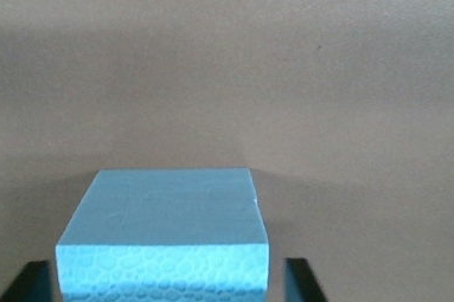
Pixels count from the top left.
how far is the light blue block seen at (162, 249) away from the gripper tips 5 centimetres.
